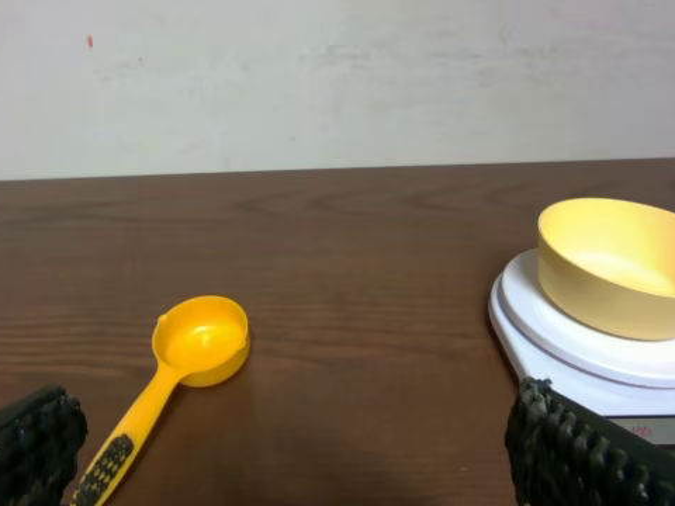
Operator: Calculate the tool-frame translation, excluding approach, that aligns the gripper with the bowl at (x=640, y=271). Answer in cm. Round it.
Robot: It's 25 cm right and 8 cm down in the gripper's frame.
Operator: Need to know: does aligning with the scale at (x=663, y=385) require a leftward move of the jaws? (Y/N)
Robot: N
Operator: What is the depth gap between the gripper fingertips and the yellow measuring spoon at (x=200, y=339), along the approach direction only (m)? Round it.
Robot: The yellow measuring spoon at (x=200, y=339): 0.19 m.
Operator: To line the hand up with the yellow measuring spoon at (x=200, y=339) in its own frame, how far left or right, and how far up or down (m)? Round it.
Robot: Go 0.07 m left and 0.13 m down.
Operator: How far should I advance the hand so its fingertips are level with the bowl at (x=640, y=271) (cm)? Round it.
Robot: The bowl at (x=640, y=271) is 22 cm ahead.
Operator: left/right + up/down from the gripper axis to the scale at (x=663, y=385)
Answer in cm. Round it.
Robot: Shift 21 cm right and 11 cm down.
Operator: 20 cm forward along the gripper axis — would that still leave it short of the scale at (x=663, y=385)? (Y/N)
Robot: N
